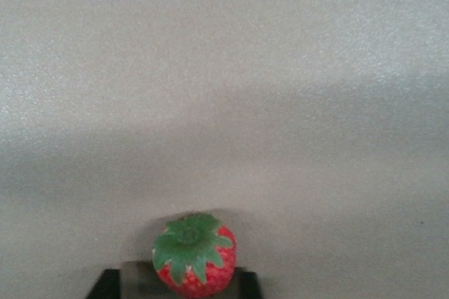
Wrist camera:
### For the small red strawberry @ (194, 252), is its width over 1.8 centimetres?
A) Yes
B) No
A

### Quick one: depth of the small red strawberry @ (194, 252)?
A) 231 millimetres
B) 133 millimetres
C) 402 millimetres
B

